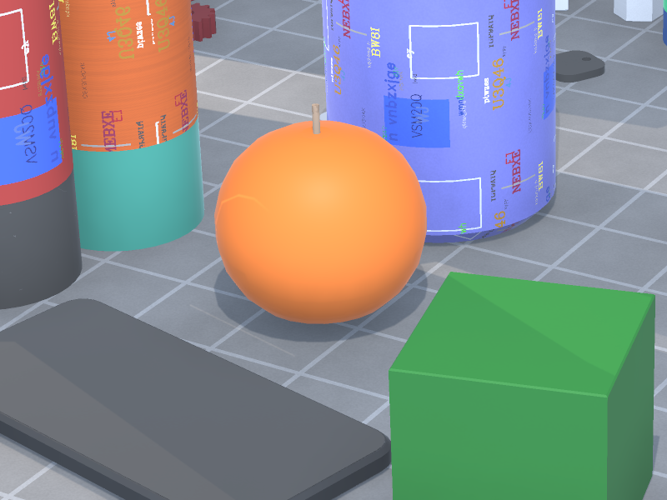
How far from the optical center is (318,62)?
3.693ft

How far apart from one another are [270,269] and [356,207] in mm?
35

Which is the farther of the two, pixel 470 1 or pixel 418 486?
pixel 470 1

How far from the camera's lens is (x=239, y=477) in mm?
808

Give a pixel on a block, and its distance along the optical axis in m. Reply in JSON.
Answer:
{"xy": [524, 393], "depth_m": 0.742}

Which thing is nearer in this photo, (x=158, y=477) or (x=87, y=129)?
(x=158, y=477)

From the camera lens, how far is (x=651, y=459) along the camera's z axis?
81.0 cm

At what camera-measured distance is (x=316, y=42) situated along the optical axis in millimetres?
1145

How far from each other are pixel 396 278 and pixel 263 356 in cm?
5.2

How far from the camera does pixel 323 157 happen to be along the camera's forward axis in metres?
0.881

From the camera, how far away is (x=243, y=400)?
85.1 cm

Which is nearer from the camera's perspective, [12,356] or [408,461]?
[408,461]

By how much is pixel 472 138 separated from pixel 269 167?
9.3 centimetres

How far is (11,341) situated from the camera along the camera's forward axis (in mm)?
893

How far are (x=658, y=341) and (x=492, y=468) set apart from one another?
154 mm

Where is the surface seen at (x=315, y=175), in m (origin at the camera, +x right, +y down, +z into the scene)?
(-0.006, -0.025, 0.877)

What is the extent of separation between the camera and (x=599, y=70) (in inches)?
43.25

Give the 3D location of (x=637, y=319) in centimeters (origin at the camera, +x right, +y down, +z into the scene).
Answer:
(8.8, 2.0, 77.3)
